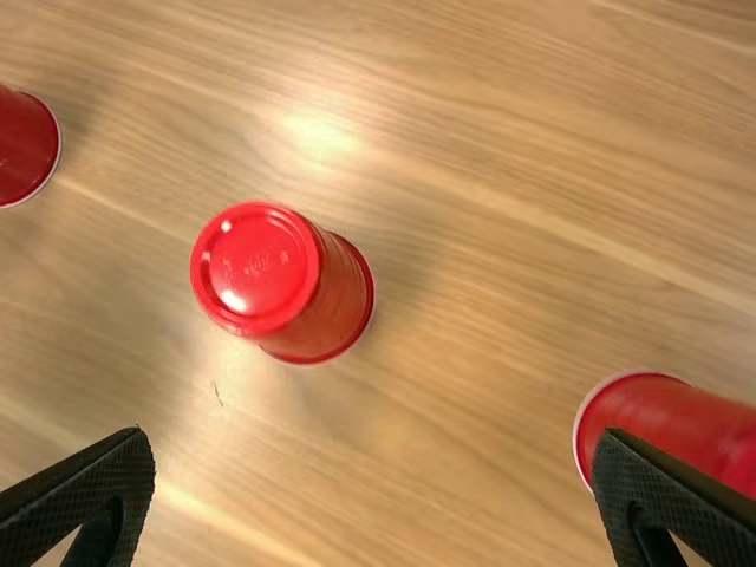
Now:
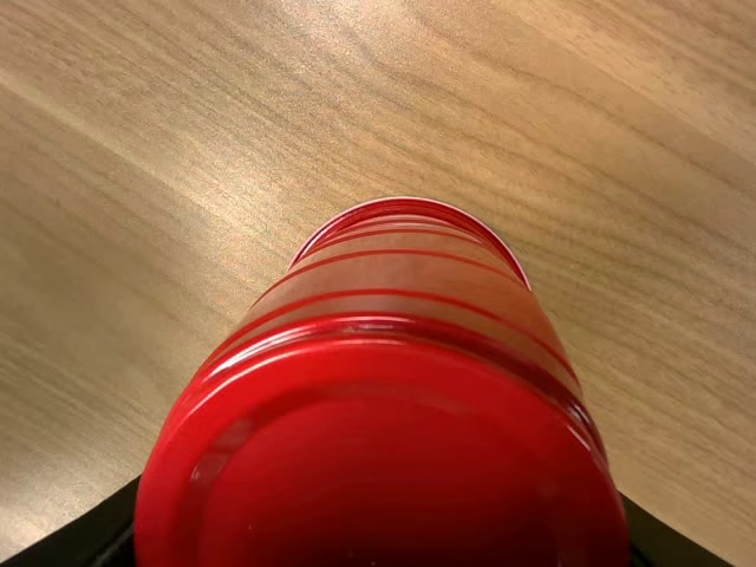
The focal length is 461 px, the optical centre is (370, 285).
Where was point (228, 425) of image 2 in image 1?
moved
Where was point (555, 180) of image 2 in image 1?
[367, 212]
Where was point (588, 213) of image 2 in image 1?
[385, 224]
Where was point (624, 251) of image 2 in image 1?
[405, 239]
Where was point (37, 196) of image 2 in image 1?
[117, 253]
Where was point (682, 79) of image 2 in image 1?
[413, 163]
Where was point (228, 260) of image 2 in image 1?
hidden
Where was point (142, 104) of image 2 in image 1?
[171, 204]
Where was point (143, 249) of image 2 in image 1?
[171, 272]
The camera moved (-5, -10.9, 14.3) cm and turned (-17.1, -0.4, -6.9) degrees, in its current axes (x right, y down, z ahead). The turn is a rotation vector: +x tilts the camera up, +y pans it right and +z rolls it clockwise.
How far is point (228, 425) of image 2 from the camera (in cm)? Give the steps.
Same point in image 1: it moved, so can't triangulate
Estimated depth: about 5.5 cm
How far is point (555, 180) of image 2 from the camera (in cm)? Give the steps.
Same point in image 1: (367, 212)
Lens distortion: small
Without the rotation = (367, 212) rotated by (17.1, 0.4, 6.9) degrees = (389, 60)
Shift in x = 389 - 555 = -166 px
Pixels from centre = 389 - 370 = 19 px
Depth = (focal length * move right - pixels from centre * move ahead) / shift = (461 * (-5) - 19 * 14.3) / (-166) = (-2305 - 271.7) / (-166) = -2576.7 / (-166) = 15.5 cm
